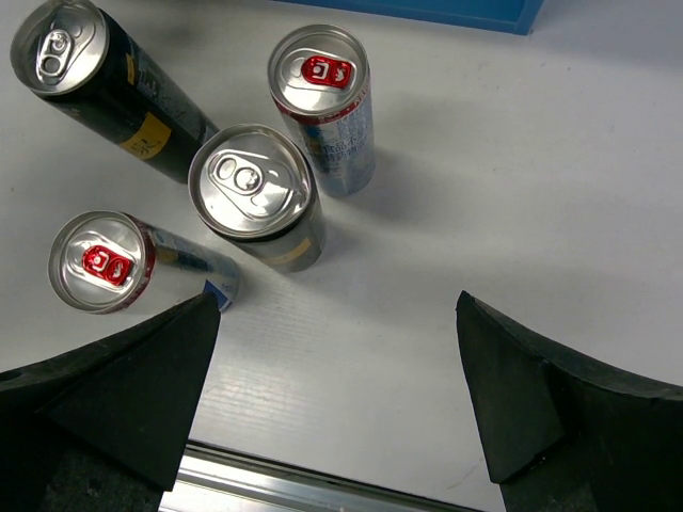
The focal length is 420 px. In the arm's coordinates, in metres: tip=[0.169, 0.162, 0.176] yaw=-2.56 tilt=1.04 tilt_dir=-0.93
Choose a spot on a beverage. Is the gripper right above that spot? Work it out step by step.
Beverage: at (252, 186)
Where the gripper would land: (370, 315)
Gap right in the picture ≈ -0.042 m
Gap up in the picture ≈ 0.055 m
Picture right, in the arm's axes = (cos(yaw), sin(yaw)) = (cos(-2.56), sin(-2.56)) = (-0.836, -0.549)
Picture up, in the arm's axes = (-sin(yaw), cos(yaw)) = (0.549, -0.836)
Move = gap right * picture right + gap up * picture up = -0.042 * (-0.836, -0.549) + 0.055 * (0.549, -0.836) = (0.065, -0.023) m
New position = tip + move = (0.169, 0.162) + (0.065, -0.023) = (0.234, 0.139) m
Distance to move = sqrt(0.065^2 + (-0.023)^2) = 0.069 m
Lined up (within 0.02 m)? 0.069 >= 0.02, so no
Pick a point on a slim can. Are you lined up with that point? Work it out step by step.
Slim can: at (72, 53)
Where the gripper would land: (370, 315)
Gap right in the picture ≈ -0.138 m
Gap up in the picture ≈ 0.128 m
Picture right, in the arm's axes = (cos(yaw), sin(yaw)) = (cos(-2.56), sin(-2.56)) = (-0.836, -0.549)
Picture up, in the arm's axes = (-sin(yaw), cos(yaw)) = (0.549, -0.836)
Move = gap right * picture right + gap up * picture up = -0.138 * (-0.836, -0.549) + 0.128 * (0.549, -0.836) = (0.186, -0.031) m
New position = tip + move = (0.169, 0.162) + (0.186, -0.031) = (0.355, 0.131) m
Distance to move = sqrt(0.186^2 + (-0.031)^2) = 0.189 m
Lined up (within 0.02 m)? 0.189 >= 0.02, so no
